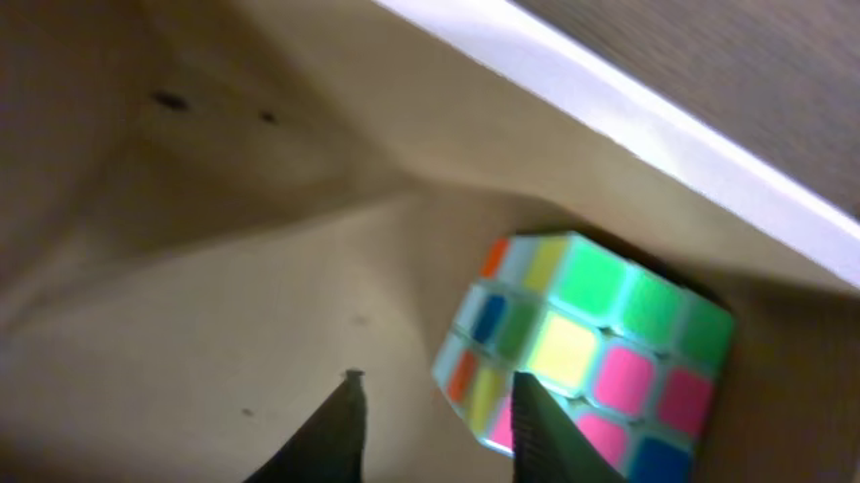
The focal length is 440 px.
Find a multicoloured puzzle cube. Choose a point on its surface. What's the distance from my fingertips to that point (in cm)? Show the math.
Where the fingertips would meet: pixel (425, 399), depth ≈ 9.5 cm
Multicoloured puzzle cube: pixel (571, 317), depth ≈ 10.8 cm
Forward = object depth - fingertip depth = 10.8 - 9.5 = 1.3 cm
Right of the fingertips ≈ 3.6 cm
Down from the fingertips ≈ -1.6 cm
Straight-line distance = √(forward² + right² + down²) = √(1.3² + 3.6² + (-1.6)²) = 4.1 cm
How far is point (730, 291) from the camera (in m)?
0.116
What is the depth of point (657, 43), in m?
0.187
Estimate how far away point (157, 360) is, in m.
0.139
